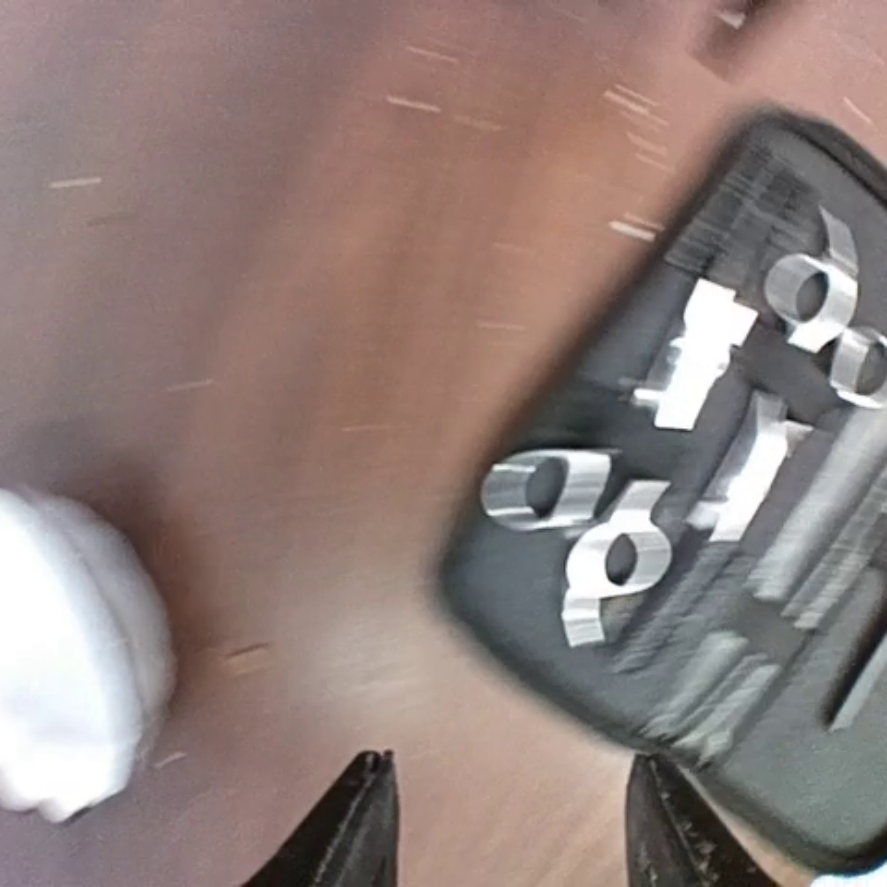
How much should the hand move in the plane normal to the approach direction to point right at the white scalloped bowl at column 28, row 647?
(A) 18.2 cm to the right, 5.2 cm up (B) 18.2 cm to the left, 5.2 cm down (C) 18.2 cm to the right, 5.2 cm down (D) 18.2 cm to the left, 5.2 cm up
(B)

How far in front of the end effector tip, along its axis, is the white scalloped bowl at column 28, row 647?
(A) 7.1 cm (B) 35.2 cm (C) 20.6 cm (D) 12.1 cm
(A)

